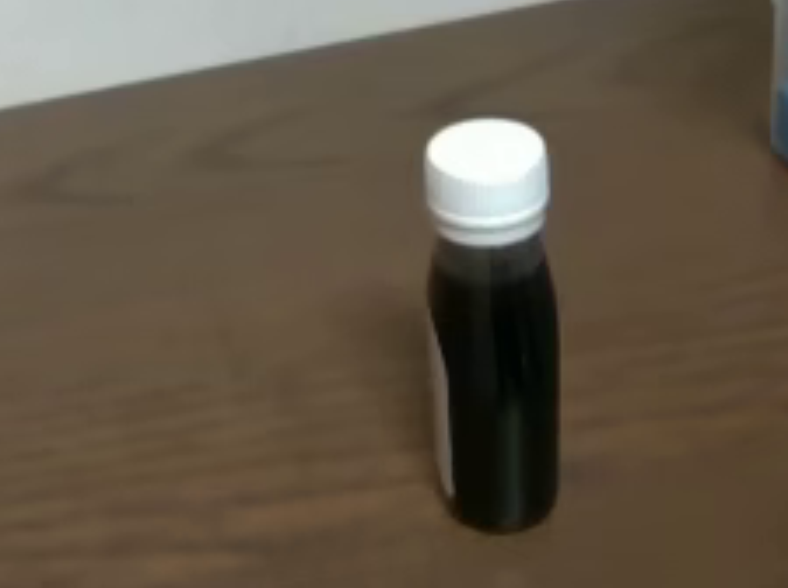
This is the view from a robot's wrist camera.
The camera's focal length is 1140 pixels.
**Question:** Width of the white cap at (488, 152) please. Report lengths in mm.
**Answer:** 30 millimetres

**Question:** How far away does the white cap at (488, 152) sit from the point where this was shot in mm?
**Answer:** 278 millimetres

